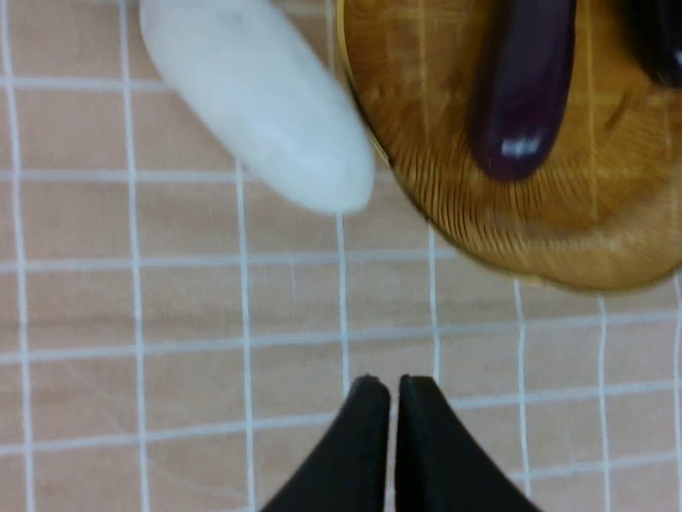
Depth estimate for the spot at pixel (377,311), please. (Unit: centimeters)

32.2 centimeters.

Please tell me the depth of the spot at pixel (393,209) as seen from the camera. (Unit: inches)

12.8 inches.

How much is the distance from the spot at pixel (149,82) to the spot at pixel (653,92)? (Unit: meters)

0.266 meters.

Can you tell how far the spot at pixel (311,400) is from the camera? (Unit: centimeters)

31.5 centimeters.

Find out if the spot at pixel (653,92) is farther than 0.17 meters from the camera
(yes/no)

Yes.

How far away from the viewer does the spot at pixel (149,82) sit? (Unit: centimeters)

30.5 centimeters.

